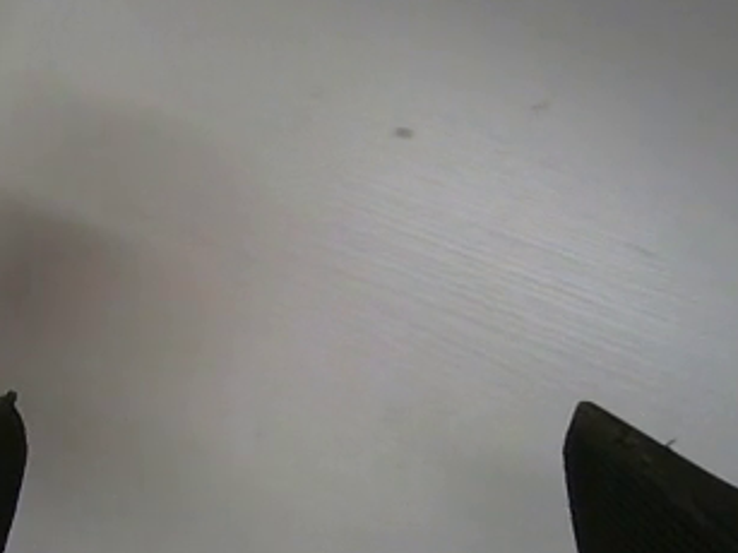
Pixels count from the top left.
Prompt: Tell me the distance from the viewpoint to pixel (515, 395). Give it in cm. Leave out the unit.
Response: 48.5

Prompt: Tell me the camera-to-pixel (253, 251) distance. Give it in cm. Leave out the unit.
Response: 52.6

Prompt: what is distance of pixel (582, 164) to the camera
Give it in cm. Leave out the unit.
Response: 50.0

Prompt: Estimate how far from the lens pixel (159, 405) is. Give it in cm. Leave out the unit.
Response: 52.0

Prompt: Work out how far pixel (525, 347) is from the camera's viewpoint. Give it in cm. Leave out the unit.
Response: 48.8

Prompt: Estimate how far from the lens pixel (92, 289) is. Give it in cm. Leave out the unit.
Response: 54.0

